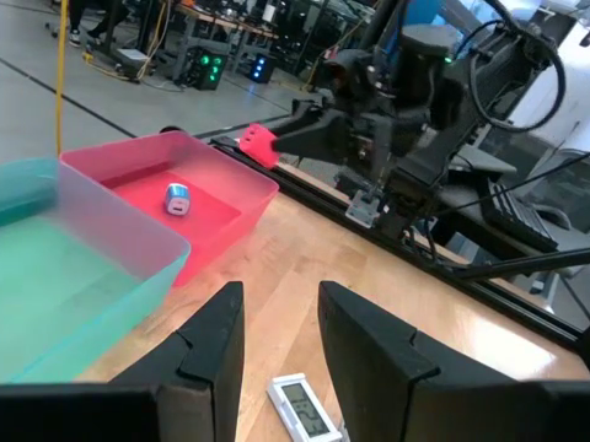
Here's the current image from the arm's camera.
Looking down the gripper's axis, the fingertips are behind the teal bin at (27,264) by nine inches.
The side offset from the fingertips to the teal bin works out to eight inches to the left.
